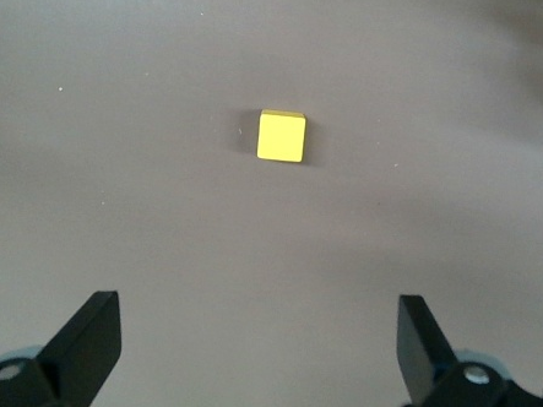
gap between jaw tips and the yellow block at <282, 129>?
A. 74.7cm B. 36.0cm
B
